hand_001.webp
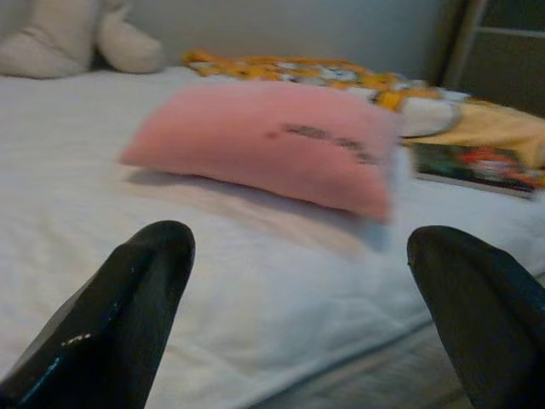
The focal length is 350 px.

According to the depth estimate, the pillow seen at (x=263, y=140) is 432mm from the camera.
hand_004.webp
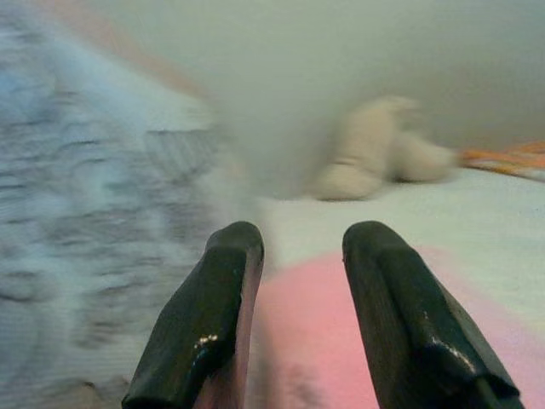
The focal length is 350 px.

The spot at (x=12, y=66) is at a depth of 166mm.
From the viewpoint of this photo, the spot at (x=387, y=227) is 96mm away.
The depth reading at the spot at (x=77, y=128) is 190mm.
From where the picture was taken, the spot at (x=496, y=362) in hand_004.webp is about 62mm away.
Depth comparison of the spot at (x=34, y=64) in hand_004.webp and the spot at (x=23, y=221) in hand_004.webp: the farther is the spot at (x=34, y=64) in hand_004.webp.
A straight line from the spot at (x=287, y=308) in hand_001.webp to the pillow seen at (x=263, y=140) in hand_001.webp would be 204mm long.
